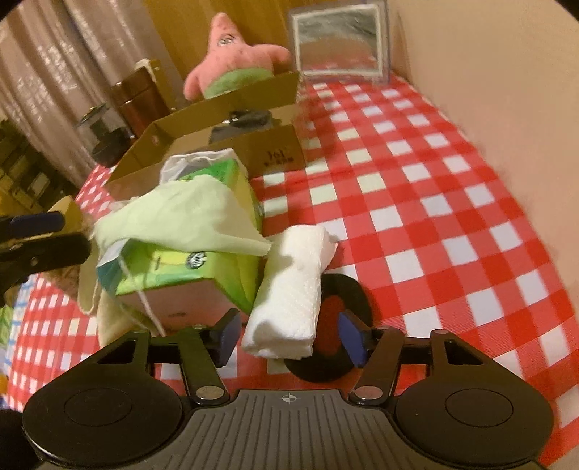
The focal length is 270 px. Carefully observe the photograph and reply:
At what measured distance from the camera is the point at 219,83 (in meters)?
0.462

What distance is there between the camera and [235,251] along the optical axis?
0.185m

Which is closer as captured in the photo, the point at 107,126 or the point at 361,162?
the point at 361,162

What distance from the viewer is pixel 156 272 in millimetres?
174

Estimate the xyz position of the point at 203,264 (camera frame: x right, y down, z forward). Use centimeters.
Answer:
(-5.5, 0.9, 16.8)

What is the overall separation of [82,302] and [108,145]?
51.9cm

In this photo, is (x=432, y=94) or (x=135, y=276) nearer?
(x=135, y=276)

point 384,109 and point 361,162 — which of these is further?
point 384,109

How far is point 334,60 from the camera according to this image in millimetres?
433

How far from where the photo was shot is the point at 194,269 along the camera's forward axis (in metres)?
0.166

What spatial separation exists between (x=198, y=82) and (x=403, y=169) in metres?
0.474

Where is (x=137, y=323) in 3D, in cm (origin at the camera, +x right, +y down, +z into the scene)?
(-13.2, 6.3, 20.4)

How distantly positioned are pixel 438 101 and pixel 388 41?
0.474 feet

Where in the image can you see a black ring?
[346,293]

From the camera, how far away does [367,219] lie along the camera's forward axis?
9.99 inches

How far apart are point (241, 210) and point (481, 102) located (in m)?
0.303

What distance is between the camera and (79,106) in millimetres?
1209

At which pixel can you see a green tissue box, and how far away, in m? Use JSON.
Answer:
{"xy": [224, 263], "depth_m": 0.180}

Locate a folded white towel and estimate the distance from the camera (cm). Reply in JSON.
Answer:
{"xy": [290, 289], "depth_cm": 18.8}

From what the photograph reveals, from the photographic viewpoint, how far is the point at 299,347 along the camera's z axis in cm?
16.6
